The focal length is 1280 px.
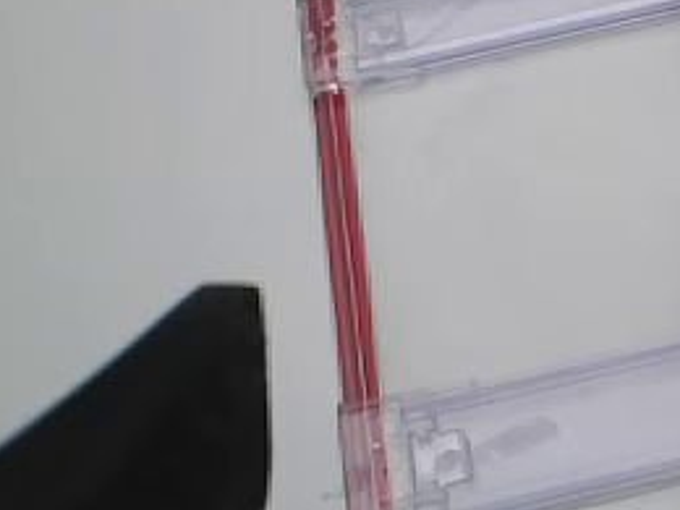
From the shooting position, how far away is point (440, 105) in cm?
39.6

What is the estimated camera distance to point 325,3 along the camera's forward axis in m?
0.42

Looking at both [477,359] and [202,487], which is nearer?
[202,487]

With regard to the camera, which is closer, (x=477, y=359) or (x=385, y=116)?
(x=477, y=359)

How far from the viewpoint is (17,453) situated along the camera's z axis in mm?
93

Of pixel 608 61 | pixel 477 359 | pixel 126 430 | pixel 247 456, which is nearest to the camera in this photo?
pixel 126 430

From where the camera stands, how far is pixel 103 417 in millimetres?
96

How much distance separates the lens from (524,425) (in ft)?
1.14

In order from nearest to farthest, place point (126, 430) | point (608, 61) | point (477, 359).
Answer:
point (126, 430) → point (477, 359) → point (608, 61)

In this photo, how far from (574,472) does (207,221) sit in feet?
0.44

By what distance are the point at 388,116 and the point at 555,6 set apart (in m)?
0.07

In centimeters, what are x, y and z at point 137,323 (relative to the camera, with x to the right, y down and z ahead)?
(-5.7, 1.8, 38.8)

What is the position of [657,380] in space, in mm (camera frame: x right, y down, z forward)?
(85, 34, 342)

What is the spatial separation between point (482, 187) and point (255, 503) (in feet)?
0.88

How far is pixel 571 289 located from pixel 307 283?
0.251 ft

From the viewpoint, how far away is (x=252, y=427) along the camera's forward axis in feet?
0.39

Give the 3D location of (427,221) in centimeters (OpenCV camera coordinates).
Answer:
(2.5, -1.0, 38.0)

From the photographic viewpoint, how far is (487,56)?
400mm

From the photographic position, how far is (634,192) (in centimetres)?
36.8

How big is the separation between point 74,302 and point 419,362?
10.5 centimetres

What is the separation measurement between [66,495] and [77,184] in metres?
0.34

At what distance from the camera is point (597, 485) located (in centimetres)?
33.5
